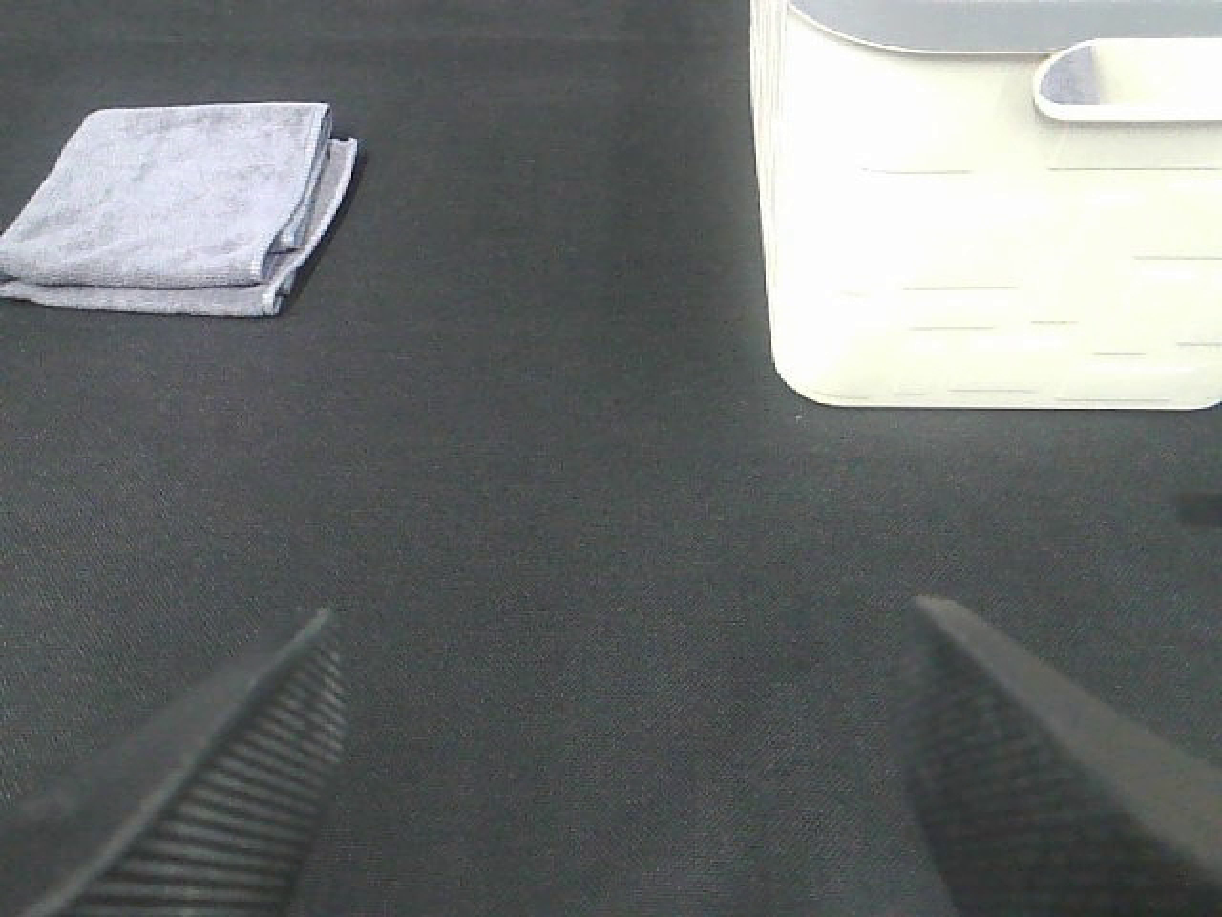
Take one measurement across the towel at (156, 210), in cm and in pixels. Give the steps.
Actual span ≈ 17.3 cm
Endpoints: (23, 210), (335, 210)
Span in the image = 335 − 23 = 312 px
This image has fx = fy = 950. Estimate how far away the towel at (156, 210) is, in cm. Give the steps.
Depth = focal length × actual span / span in the image = 950 × 17.3 / 312 = 52.7 cm
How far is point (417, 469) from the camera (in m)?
0.45
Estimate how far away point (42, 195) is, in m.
0.56
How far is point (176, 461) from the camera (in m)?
0.45
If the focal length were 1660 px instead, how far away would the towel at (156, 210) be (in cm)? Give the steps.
Depth = focal length × actual span / span in the image = 1660 × 17.3 / 312 = 92.0 cm
